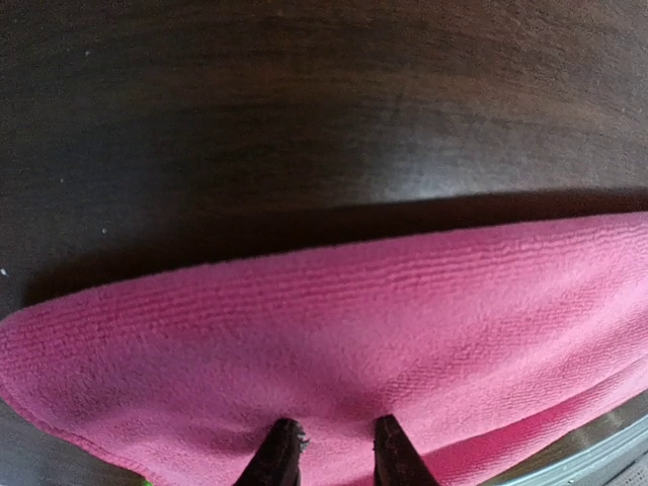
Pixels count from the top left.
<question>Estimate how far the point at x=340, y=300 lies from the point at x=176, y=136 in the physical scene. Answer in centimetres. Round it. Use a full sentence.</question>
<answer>The direct distance between the point at x=176, y=136 and the point at x=340, y=300 works out to 4 centimetres.</answer>
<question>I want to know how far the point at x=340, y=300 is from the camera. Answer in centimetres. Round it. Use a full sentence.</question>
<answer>The camera is separated from the point at x=340, y=300 by 6 centimetres.</answer>
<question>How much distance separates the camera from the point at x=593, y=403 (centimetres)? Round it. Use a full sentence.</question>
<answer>The point at x=593, y=403 appears at a camera distance of 11 centimetres.</answer>
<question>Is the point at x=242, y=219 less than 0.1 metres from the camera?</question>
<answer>yes</answer>
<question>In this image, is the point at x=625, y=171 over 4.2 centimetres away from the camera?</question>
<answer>yes</answer>
